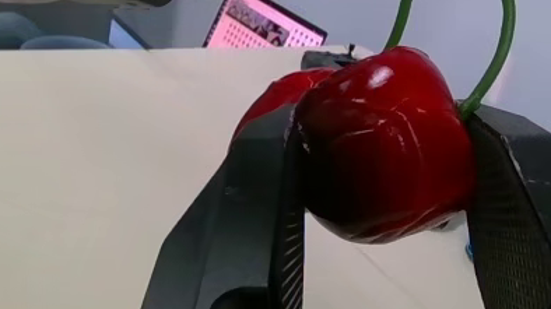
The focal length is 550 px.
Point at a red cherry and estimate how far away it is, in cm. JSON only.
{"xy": [389, 155], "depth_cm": 8.1}
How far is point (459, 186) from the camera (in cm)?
8.2
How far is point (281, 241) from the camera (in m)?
0.064
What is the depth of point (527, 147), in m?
0.074
